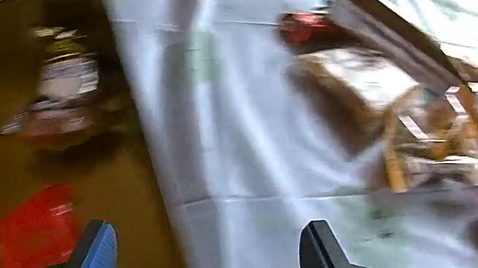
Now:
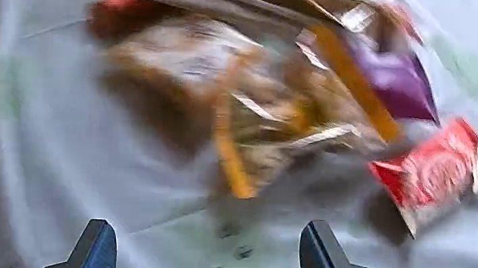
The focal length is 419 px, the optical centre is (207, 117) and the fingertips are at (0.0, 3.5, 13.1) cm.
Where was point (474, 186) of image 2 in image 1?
out of view
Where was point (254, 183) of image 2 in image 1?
[407, 183]
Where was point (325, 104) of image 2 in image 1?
[460, 142]
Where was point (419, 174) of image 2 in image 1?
out of view
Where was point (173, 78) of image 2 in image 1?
[355, 90]
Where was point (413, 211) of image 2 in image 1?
out of view
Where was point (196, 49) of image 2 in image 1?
[372, 73]
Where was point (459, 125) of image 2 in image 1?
out of view
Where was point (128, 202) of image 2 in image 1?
[305, 173]
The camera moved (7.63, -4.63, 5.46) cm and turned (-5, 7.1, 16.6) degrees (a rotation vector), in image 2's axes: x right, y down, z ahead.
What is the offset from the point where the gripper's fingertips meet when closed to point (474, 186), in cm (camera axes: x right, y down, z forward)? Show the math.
In image 1: out of view, so can't triangulate
Depth ≈ 21.0 cm
Right of the camera ≈ 15.9 cm
Down from the camera ≈ 4.1 cm
From the fingertips = (right, down, depth) - fingertips = (15.9, 4.1, 21.0) - (0.0, 3.5, 13.1) = (15.9, 0.6, 7.9) cm
Would the fingertips close on that exact spot? no
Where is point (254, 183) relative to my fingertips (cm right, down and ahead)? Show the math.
In image 1: (407, 183)
Lens distortion: too large to triangulate
Depth ≈ 20.7 cm
Right of the camera = (x - centre x) × depth / focal length = (254 - 207) × 20.7 / 419 = 2.3 cm
Down from the camera = (y - centre y) × depth / focal length = (183 - 117) × 20.7 / 419 = 3.3 cm
From the fingertips = (right, down, depth) - fingertips = (2.3, 3.3, 20.7) - (0.0, 3.5, 13.1) = (2.3, -0.2, 7.6) cm
Would the fingertips close on that exact spot? no
